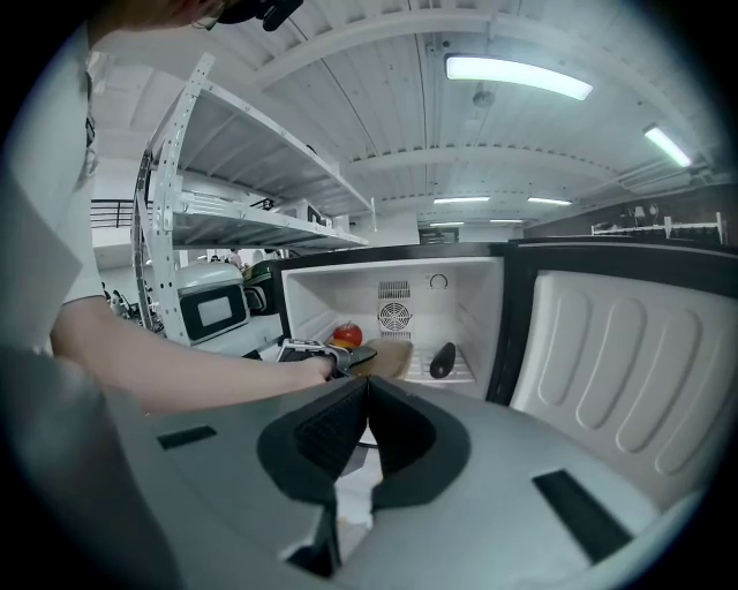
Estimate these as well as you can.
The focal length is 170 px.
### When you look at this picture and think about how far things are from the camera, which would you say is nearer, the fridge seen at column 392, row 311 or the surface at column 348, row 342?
surface at column 348, row 342

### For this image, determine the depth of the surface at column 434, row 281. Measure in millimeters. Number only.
444

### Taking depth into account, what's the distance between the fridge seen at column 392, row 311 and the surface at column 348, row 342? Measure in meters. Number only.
0.148

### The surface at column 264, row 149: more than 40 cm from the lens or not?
yep

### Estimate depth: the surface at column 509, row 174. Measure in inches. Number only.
94.7

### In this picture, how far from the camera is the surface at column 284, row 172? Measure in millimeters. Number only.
903

